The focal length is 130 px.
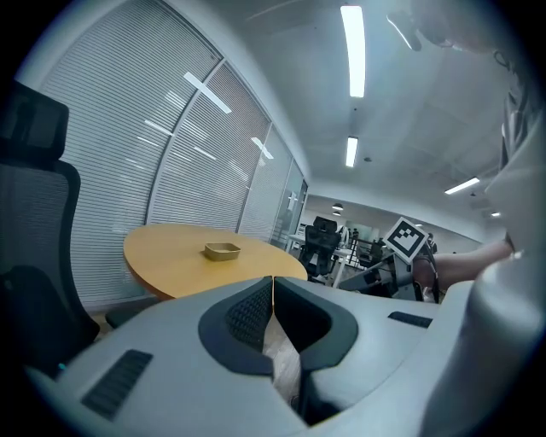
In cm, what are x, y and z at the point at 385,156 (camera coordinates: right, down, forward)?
(293.3, -160.4, 258.4)

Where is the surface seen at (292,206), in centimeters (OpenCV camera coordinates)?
(54.6, -33.6, 383.8)

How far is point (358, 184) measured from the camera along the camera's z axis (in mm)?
4322

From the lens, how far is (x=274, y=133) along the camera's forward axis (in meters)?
2.065

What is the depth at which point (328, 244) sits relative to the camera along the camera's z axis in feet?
6.121

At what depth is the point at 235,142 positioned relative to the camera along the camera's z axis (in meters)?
1.389

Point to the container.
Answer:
(222,251)

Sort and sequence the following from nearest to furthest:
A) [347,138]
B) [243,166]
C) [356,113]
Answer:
[243,166] < [356,113] < [347,138]

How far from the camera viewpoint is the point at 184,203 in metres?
1.057

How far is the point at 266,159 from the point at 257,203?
2.538 feet

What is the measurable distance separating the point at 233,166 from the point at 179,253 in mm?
1286

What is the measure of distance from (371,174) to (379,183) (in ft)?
2.167

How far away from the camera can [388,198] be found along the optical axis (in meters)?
3.845

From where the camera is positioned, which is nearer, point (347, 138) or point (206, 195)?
point (206, 195)

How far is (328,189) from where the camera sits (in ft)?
15.540

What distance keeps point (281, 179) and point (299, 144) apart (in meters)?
1.264

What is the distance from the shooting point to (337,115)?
208.4 cm

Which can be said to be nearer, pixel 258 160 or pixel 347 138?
pixel 258 160
